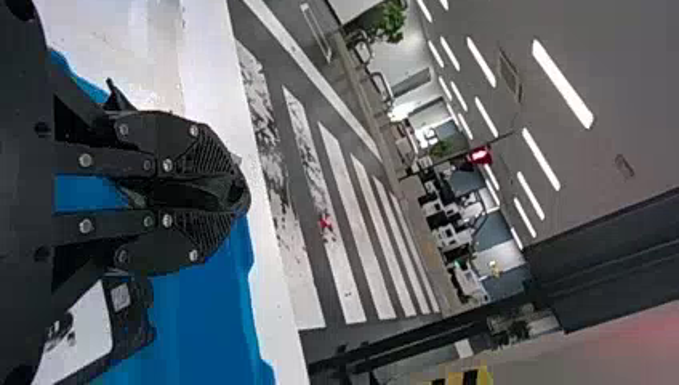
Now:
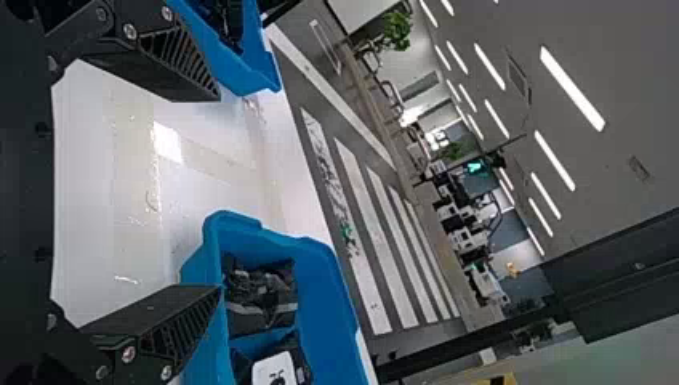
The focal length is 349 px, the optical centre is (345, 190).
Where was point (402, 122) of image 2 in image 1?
[392, 117]
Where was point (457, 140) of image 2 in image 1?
[446, 138]
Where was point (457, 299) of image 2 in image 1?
[437, 294]
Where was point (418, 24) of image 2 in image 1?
[413, 20]
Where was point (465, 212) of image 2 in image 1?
[450, 209]
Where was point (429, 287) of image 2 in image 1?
[410, 280]
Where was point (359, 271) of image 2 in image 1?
[334, 258]
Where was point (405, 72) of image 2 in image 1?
[398, 68]
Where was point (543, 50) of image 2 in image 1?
[536, 44]
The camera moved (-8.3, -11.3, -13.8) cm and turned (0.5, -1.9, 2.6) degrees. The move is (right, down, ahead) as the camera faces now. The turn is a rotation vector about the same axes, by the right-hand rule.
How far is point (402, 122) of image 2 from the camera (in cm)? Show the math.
In image 1: (392, 117)
Lens distortion: small
Without the rotation = (392, 117) rotated by (-0.5, 1.9, -2.6) degrees = (400, 118)
Shift in y = 118 − 122 = -4 px, too small to triangulate
Depth ≈ 818.8 cm
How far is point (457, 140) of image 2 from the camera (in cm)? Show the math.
In image 1: (446, 138)
Lens distortion: small
Without the rotation = (446, 138) rotated by (-0.5, 1.9, -2.6) degrees = (456, 136)
Shift in y = 136 − 140 = -4 px, too small to triangulate
Depth ≈ 802.7 cm
